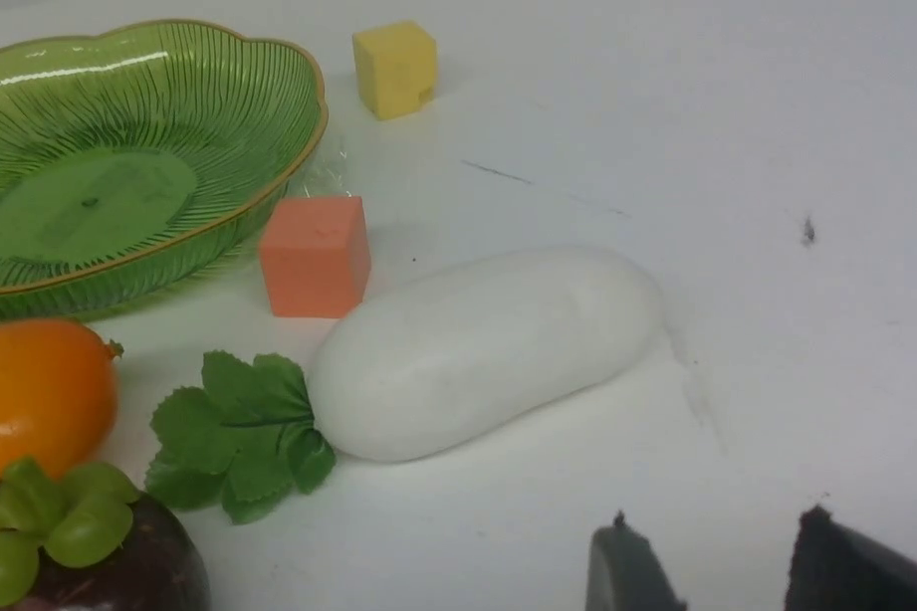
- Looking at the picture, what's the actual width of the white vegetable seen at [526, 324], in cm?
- I'd say 5.5 centimeters.
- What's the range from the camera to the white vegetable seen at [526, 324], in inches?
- Roughly 11.5 inches.
